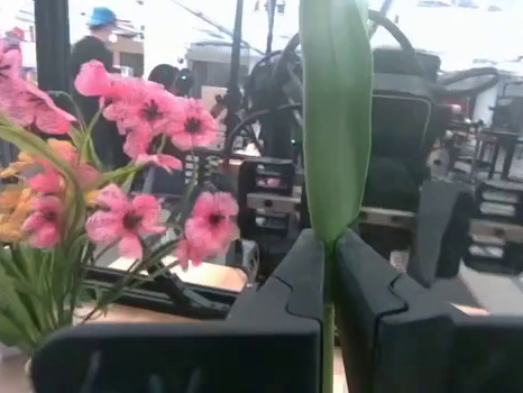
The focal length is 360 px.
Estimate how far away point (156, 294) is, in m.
0.602
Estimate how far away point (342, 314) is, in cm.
8.6
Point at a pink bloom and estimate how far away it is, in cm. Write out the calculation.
Location: (126, 219)
Endpoints: (99, 211), (155, 233)
Span in pixels = √((155 - 99)² + (233 - 211)²) = 60 px
Actual span ≈ 2.6 cm
Distance = focal length × actual span / span in pixels = 360 × 2.6 / 60 = 15.6 cm
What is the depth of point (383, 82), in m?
0.236
